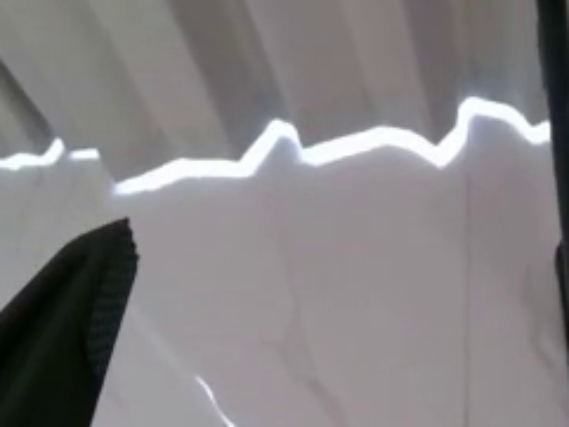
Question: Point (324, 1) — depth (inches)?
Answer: Roughly 47.1 inches from the viewpoint.

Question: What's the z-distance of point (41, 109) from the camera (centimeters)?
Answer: Looks like 142.3 centimeters.

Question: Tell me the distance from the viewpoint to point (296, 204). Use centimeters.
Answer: Estimated at 127.3 centimeters.

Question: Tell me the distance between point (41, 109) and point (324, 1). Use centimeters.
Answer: Roughly 55.5 centimeters.

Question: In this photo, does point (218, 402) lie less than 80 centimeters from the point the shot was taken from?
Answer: No

